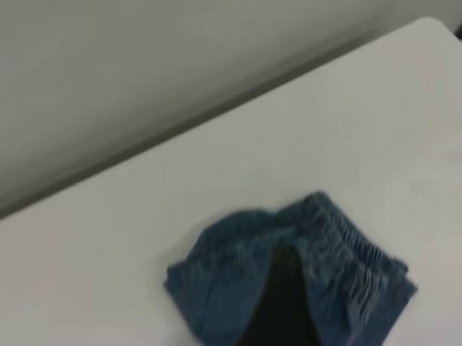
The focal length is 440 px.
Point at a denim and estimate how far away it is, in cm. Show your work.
Pixel: (359, 290)
Endpoints: (168, 269), (407, 269)
Size in pixels = 407 - 168 = 239 px
Actual size ~ 31.4 cm
Depth = focal length * actual size / size in pixels = 440 * 31.4 / 239 = 57.8 cm
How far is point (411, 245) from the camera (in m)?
0.64
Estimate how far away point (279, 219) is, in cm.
60.4
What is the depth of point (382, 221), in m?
0.65
